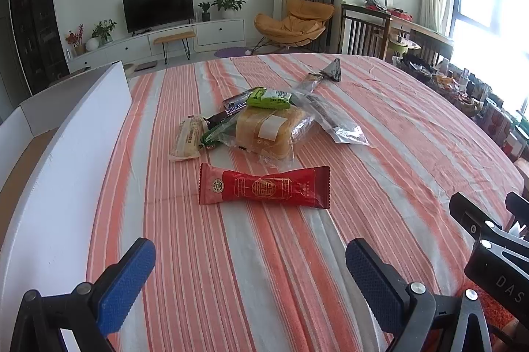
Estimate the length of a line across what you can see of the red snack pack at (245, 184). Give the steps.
Real span ~ 13.5 cm
Endpoints: (199, 183), (329, 187)
Apparent span = sqrt((329 - 199)**2 + (187 - 183)**2) = 130 px
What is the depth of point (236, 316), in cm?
15.0
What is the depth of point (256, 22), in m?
1.84
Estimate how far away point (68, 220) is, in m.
0.16
